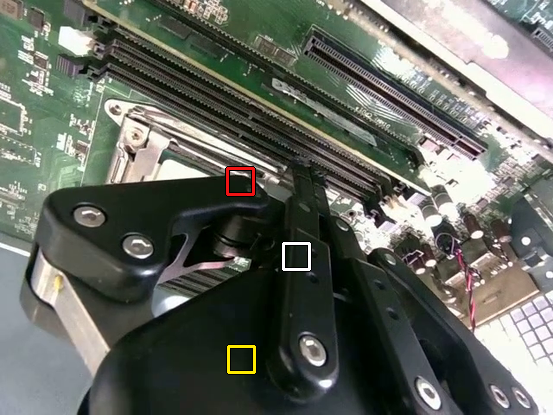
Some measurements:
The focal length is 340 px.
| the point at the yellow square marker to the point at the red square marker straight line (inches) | 2.5 |
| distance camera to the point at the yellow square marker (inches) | 2.5 |
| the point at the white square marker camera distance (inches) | 3.4 |
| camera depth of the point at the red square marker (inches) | 4.5 |
